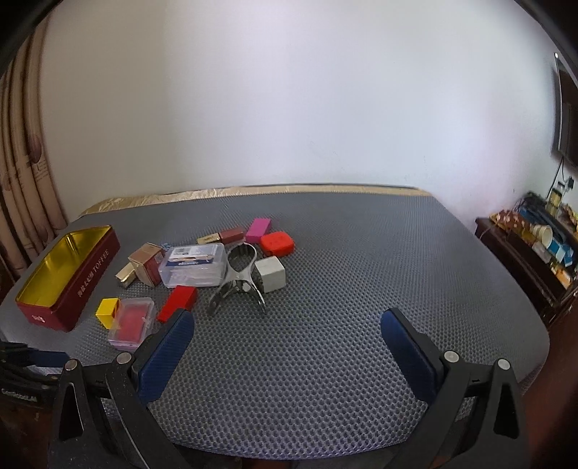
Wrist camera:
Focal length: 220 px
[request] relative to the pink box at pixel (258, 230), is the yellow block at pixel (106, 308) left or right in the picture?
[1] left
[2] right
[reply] [1]
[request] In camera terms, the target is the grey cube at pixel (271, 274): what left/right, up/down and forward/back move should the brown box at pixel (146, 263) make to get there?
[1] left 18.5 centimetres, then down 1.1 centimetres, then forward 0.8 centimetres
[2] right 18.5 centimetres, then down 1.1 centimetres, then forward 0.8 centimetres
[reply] [2]
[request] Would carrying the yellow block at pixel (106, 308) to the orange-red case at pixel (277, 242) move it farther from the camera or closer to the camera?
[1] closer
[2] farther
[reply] [2]
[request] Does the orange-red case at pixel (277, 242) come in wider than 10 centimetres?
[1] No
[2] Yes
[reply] [1]
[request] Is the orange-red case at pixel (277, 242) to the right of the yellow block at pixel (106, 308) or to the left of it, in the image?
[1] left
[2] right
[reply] [2]
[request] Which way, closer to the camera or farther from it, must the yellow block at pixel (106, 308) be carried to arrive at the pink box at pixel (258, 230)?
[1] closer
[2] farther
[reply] [2]
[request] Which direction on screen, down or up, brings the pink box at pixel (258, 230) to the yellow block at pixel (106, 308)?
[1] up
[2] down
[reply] [2]
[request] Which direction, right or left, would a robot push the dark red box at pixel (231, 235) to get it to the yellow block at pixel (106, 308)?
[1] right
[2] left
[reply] [2]
